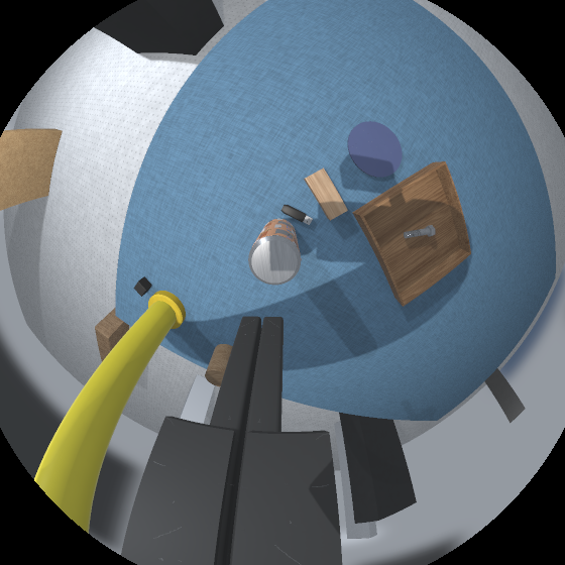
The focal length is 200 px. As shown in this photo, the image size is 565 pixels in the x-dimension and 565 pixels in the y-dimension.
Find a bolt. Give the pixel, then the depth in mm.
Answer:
[420, 231], 284 mm

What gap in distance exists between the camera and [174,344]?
0.43 metres

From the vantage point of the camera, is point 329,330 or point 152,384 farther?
point 152,384

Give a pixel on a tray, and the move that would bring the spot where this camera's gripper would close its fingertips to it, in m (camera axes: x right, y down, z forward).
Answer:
(417, 214), offset (0.251, -0.142, 0.198)

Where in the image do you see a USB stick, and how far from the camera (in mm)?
(296, 214), 291 mm

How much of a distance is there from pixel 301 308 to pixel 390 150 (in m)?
0.33

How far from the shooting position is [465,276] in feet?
1.10

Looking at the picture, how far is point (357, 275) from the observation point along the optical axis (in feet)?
1.12

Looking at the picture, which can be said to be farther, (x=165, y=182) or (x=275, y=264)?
(x=165, y=182)

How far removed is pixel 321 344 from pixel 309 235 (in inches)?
9.47

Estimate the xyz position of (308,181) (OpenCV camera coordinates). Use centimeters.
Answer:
(3.7, -14.6, 25.7)

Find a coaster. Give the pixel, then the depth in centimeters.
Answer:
[374,148], 24.0 centimeters

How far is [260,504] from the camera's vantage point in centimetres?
1.9

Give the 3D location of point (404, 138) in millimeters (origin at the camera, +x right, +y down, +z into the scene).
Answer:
(207, -245, 228)

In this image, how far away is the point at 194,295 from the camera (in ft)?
1.21

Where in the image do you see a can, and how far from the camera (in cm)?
[275, 253], 18.9 cm

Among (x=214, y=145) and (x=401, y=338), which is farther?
(x=401, y=338)

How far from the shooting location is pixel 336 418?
5.709 ft

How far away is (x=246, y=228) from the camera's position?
1.017 feet

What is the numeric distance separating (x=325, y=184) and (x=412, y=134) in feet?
0.66

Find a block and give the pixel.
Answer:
(326, 194)

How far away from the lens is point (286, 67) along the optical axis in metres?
0.18

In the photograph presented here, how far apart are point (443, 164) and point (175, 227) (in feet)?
1.58
